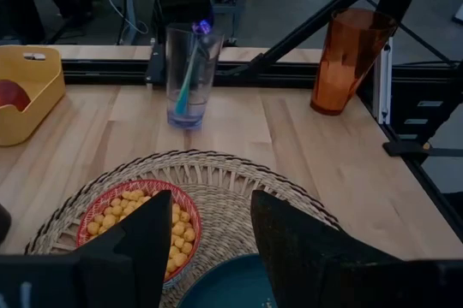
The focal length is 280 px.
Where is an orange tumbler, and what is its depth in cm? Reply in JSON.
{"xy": [362, 28], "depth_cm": 39.4}
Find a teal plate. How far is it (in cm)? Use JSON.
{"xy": [234, 286], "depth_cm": 26.4}
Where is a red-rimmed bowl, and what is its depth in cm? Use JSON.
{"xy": [150, 185], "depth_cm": 31.0}
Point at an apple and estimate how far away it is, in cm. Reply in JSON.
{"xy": [2, 93], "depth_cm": 42.2}
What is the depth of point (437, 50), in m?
2.425
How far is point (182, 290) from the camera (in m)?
0.279
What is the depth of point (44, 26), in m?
2.784
